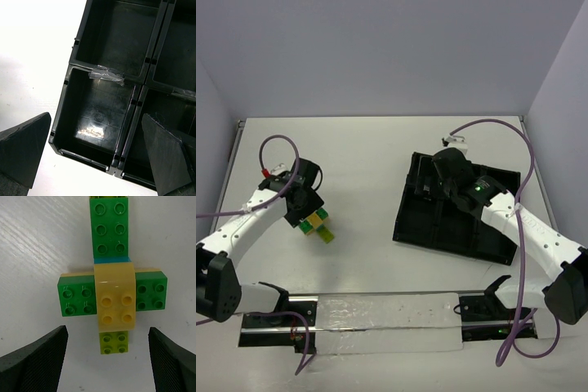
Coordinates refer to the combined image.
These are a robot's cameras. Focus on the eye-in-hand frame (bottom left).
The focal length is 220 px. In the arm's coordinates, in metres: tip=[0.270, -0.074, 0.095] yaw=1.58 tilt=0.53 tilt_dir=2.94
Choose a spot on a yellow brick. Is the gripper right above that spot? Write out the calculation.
Yellow brick: at (115, 300)
Where the gripper would land: (103, 312)
Gap right in the image ≈ 0.009 m
Gap up in the image ≈ 0.010 m
Image right, in the arm's axes = (cos(yaw), sin(yaw)) = (cos(1.58), sin(1.58)) = (-0.009, 1.000)
Image up, in the arm's axes = (-sin(yaw), cos(yaw)) = (-1.000, -0.009)
Move = gap right * image right + gap up * image up = 0.009 * (-0.009, 1.000) + 0.010 * (-1.000, -0.009) = (-0.010, 0.009) m
Goal = tip + move = (0.270, -0.074) + (-0.010, 0.009) = (0.260, -0.065) m
Distance to move = sqrt((-0.010)^2 + 0.009^2) = 0.013 m
Lined up (within 0.02 m)? 0.013 < 0.02, so yes
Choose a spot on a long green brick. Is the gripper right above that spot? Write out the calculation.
Long green brick: at (109, 226)
Where the gripper would land: (103, 312)
Gap right in the image ≈ 0.008 m
Gap up in the image ≈ 0.067 m
Image right, in the arm's axes = (cos(yaw), sin(yaw)) = (cos(1.58), sin(1.58)) = (-0.009, 1.000)
Image up, in the arm's axes = (-sin(yaw), cos(yaw)) = (-1.000, -0.009)
Move = gap right * image right + gap up * image up = 0.008 * (-0.009, 1.000) + 0.067 * (-1.000, -0.009) = (-0.067, 0.007) m
Goal = tip + move = (0.270, -0.074) + (-0.067, 0.007) = (0.203, -0.067) m
Distance to move = sqrt((-0.067)^2 + 0.007^2) = 0.067 m
Lined up (within 0.02 m)? 0.067 >= 0.02, so no
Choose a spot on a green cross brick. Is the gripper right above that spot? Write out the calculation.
Green cross brick: at (75, 295)
Where the gripper would land: (103, 312)
Gap right in the image ≈ -0.024 m
Gap up in the image ≈ 0.010 m
Image right, in the arm's axes = (cos(yaw), sin(yaw)) = (cos(1.58), sin(1.58)) = (-0.009, 1.000)
Image up, in the arm's axes = (-sin(yaw), cos(yaw)) = (-1.000, -0.009)
Move = gap right * image right + gap up * image up = -0.024 * (-0.009, 1.000) + 0.010 * (-1.000, -0.009) = (-0.010, -0.024) m
Goal = tip + move = (0.270, -0.074) + (-0.010, -0.024) = (0.260, -0.098) m
Distance to move = sqrt((-0.010)^2 + (-0.024)^2) = 0.026 m
Lined up (within 0.02 m)? 0.026 >= 0.02, so no
